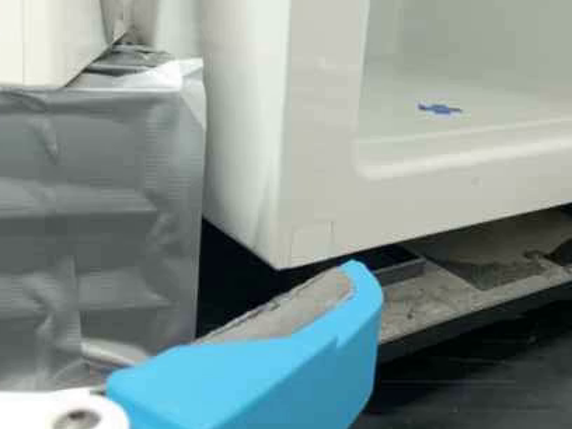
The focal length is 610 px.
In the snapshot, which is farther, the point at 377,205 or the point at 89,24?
the point at 377,205

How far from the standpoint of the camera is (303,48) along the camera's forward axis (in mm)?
200

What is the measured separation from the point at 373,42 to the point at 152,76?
0.398 meters

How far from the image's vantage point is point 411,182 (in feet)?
0.817

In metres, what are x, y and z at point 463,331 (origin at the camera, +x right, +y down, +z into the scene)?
(0.066, 0.044, 0.232)

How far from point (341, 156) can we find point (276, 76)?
0.040 m

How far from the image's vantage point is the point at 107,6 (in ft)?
0.744

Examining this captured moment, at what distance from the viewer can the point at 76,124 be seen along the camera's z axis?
0.605 ft

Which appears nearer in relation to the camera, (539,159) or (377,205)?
(377,205)

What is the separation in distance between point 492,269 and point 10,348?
0.198 metres

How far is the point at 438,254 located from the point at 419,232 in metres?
0.037

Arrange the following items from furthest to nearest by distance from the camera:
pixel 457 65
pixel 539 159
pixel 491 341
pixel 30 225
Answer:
1. pixel 457 65
2. pixel 539 159
3. pixel 491 341
4. pixel 30 225

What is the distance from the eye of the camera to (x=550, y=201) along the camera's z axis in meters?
0.309

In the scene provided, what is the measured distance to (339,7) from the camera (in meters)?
0.202

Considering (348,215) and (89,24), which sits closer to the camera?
(89,24)

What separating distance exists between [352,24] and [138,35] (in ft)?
0.398

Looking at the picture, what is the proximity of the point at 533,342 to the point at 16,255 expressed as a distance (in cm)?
20.5

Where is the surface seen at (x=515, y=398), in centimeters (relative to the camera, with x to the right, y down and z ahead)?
(8.3, 6.7, 22.8)

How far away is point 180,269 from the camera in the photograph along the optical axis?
21.0 centimetres

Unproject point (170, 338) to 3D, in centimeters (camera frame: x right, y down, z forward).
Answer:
(-4.2, 4.5, 22.0)

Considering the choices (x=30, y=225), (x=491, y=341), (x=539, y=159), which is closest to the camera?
(x=30, y=225)

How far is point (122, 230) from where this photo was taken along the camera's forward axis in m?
0.200

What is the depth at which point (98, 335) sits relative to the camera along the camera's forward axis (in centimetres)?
21.3
